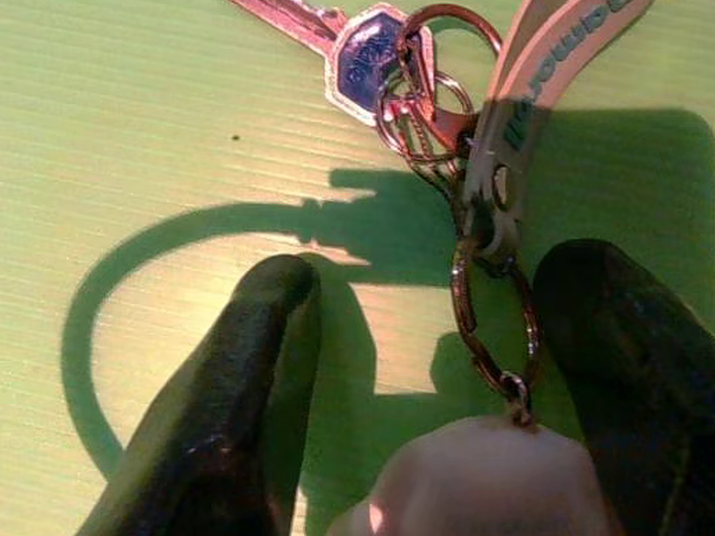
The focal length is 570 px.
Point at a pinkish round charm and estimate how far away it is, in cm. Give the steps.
Pixel: (472, 500)
Edge pixels: (365, 498), (603, 498)
Apparent size = 603 − 365 = 238 px
Physical size ≈ 3.6 cm
Depth = focal length × physical size ÷ apparent size = 570 × 3.6 ÷ 238 = 8.6 cm
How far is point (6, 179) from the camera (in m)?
0.114
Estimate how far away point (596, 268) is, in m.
0.088
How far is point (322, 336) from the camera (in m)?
0.106
